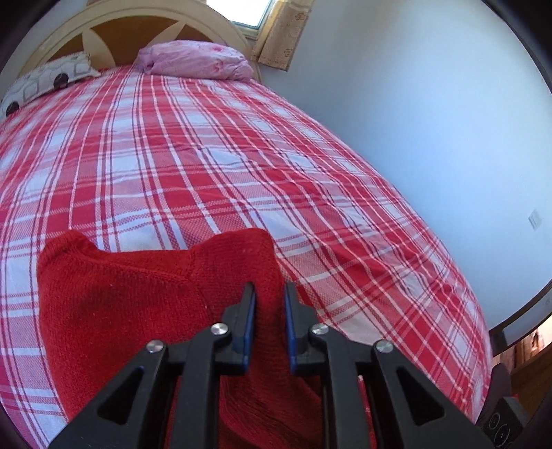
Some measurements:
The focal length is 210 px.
Pixel [170, 237] closer than 5.8 inches to the lens? Reply YES or NO.
NO
Who's closer to the camera, pixel [411, 247] or pixel [291, 240]?
pixel [291, 240]
Compute the norm of the vector from pixel [276, 205] to pixel [170, 237]. Report lengths in inches. Number only.
6.1
Which of pixel [276, 205] and pixel [376, 236] is the camera farther from?
pixel [376, 236]
camera to pixel [103, 215] distance pls
Report lengths in inches. Number only.
7.5
